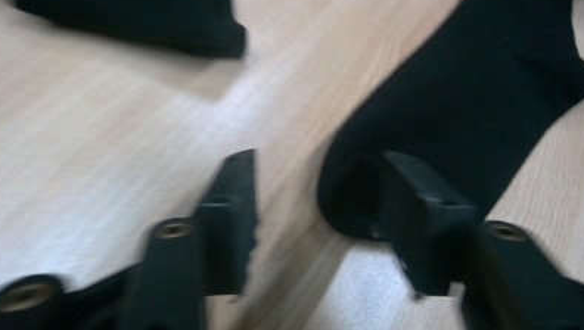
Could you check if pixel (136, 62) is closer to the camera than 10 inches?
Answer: Yes
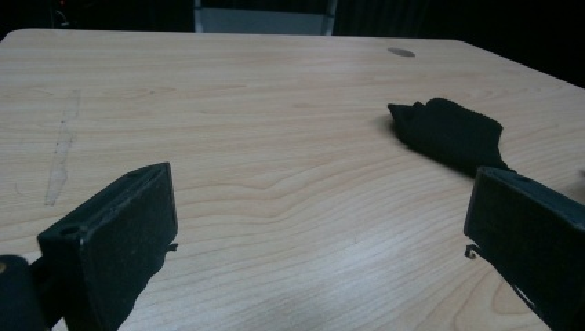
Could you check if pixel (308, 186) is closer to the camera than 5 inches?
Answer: No
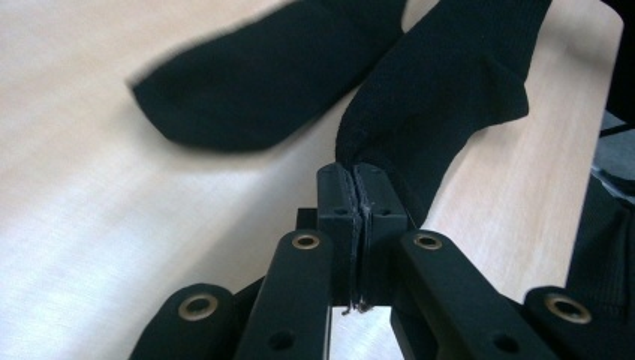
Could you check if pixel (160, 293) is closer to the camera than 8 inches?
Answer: Yes
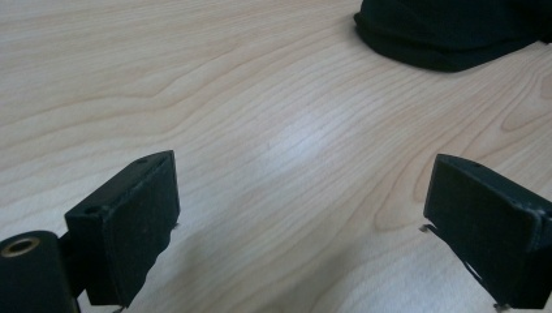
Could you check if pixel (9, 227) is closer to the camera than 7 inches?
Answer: Yes
